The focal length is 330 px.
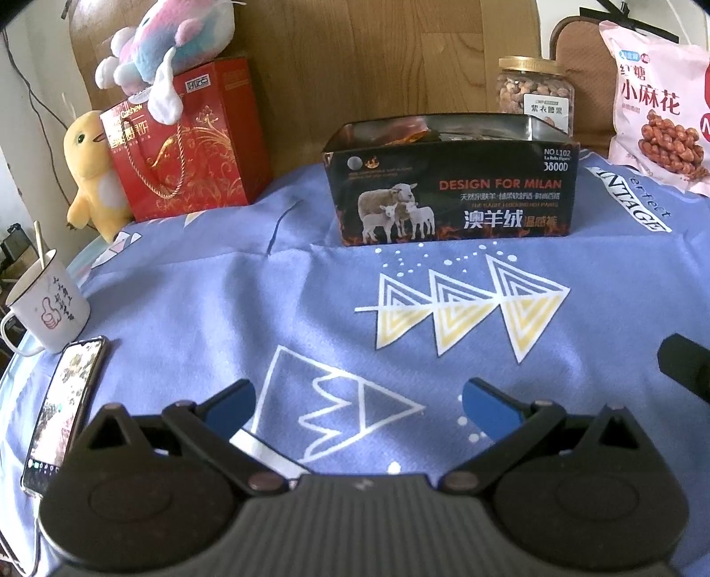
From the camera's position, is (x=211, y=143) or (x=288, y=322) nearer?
(x=288, y=322)

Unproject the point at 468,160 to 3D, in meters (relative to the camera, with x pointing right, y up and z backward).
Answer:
(0.075, 0.104, -0.215)

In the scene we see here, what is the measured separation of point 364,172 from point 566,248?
0.172m

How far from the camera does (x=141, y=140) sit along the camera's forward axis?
0.320m

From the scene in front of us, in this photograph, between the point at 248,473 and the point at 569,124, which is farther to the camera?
the point at 569,124

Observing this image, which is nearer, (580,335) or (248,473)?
(248,473)

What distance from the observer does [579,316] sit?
0.600 ft

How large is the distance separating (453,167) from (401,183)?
4.1 cm

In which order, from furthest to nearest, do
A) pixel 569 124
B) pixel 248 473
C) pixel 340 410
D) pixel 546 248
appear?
1. pixel 569 124
2. pixel 546 248
3. pixel 340 410
4. pixel 248 473

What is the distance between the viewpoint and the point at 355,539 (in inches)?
1.73

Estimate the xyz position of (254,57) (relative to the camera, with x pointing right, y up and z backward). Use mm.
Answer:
(-157, 353, -355)

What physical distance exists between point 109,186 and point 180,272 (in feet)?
0.850

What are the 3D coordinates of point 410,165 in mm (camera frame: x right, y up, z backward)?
(33, 100, -222)

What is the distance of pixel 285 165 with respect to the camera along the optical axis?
1.522 feet

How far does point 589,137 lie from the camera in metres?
0.376

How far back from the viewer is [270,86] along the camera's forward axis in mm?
389

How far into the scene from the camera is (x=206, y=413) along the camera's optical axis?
91 millimetres

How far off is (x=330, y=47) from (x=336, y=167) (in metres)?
0.276

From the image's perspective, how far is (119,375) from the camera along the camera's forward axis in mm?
206

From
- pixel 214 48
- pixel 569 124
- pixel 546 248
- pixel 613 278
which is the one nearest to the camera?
pixel 613 278

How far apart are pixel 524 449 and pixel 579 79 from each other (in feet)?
1.705

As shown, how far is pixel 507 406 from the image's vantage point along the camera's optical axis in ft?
0.322

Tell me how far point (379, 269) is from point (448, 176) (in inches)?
3.42
